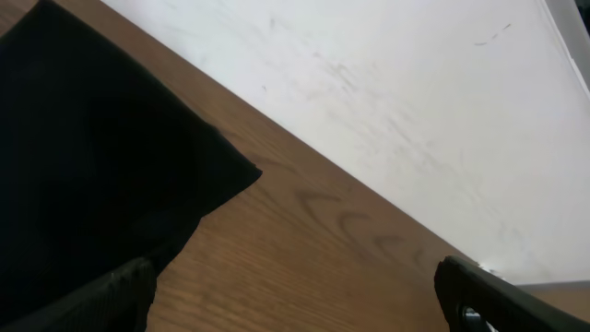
Input: Depth estimate for point 111,263, please. Use a full sentence.
Output: The depth at point 111,263 is 22.6 centimetres.
Input: Measure how much further back point 284,181 is relative to point 54,175. Use a full sentence.
Output: The front-to-back separation from point 54,175 back to point 284,181 is 24.9 centimetres.
Input: What depth would a depth sensor at the camera report for point 314,208? Use a full sentence.
Output: Point 314,208 appears at a camera distance of 49.4 centimetres.
